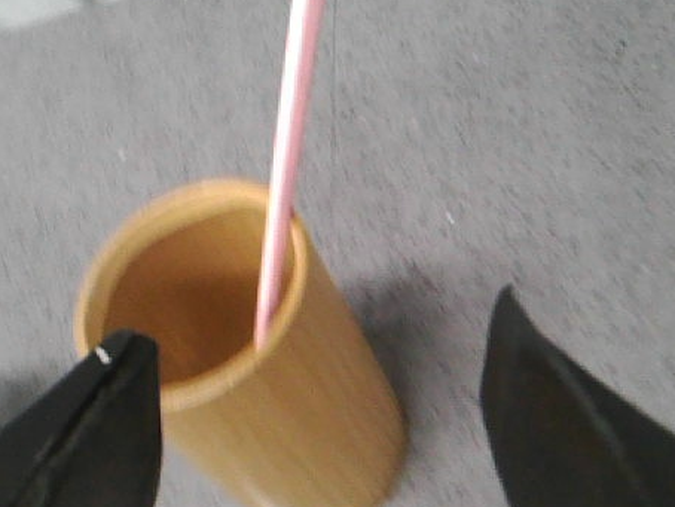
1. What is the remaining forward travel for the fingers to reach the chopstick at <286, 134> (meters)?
0.107 meters
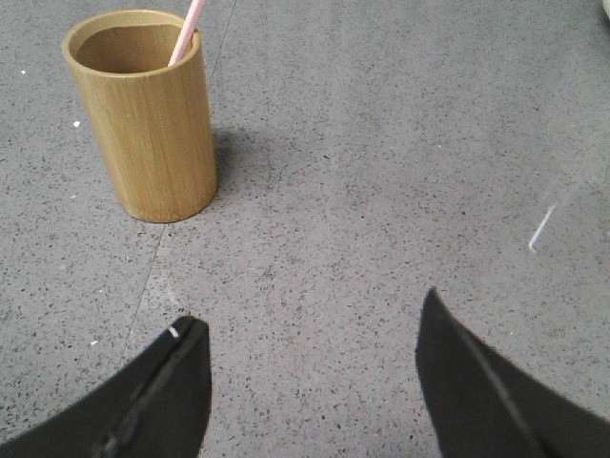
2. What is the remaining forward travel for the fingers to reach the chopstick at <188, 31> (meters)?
0.223 meters
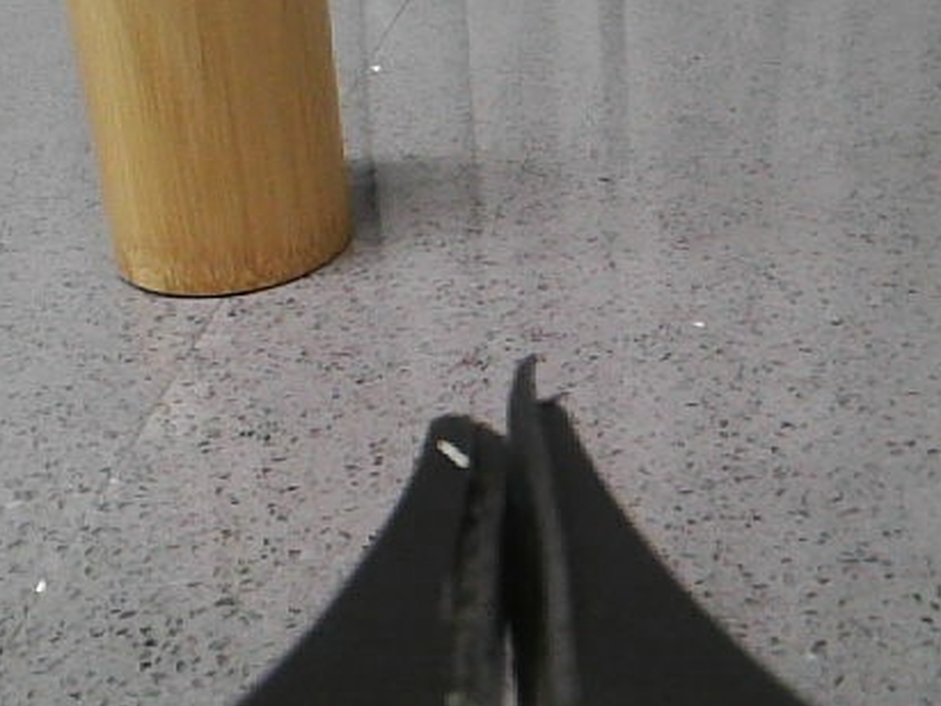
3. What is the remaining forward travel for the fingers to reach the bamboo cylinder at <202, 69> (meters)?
0.224 meters
